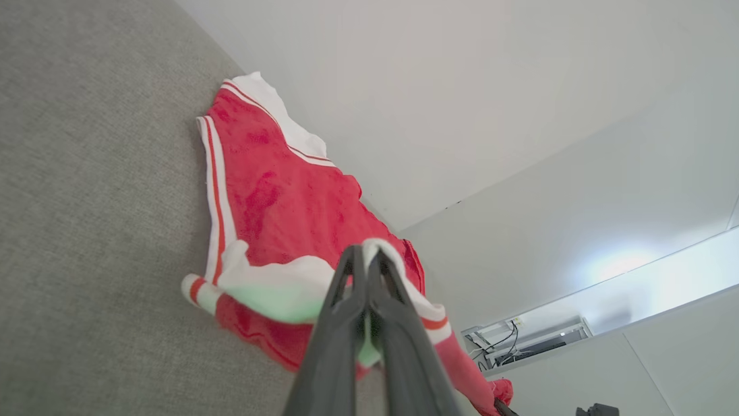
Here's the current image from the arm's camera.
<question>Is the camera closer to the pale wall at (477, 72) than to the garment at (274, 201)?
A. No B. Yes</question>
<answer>A.</answer>
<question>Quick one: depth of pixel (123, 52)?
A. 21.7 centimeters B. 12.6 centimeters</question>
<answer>A.</answer>
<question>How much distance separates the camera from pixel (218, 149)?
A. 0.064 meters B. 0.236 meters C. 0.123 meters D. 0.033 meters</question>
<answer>B.</answer>
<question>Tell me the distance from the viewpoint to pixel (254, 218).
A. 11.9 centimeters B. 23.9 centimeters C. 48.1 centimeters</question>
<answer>B.</answer>
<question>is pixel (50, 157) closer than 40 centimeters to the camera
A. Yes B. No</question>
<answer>A.</answer>
